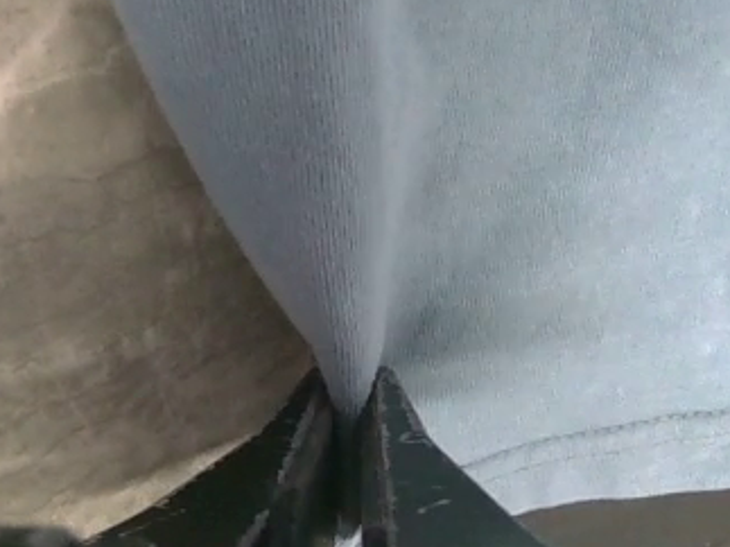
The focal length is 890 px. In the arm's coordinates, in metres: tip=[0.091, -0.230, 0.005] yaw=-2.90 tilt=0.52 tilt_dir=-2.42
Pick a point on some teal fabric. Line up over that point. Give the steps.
Teal fabric: pixel (584, 62)
Where the gripper would land: (342, 373)
Offset right in the picture ≈ 0.039 m
Offset up in the picture ≈ 0.050 m
Picture right, in the arm's axes = (cos(yaw), sin(yaw)) = (cos(-2.90), sin(-2.90)) = (-0.971, -0.239)
Picture up, in the arm's axes = (-sin(yaw), cos(yaw)) = (0.239, -0.971)
Move = offset right * picture right + offset up * picture up = 0.039 * (-0.971, -0.239) + 0.050 * (0.239, -0.971) = (-0.026, -0.058) m
New position = tip + move = (0.091, -0.230) + (-0.026, -0.058) = (0.065, -0.288) m
Length of the move = sqrt((-0.026)^2 + (-0.058)^2) = 0.064 m
Lined up to begin with (within 0.02 m)? 0.064 >= 0.02, so no
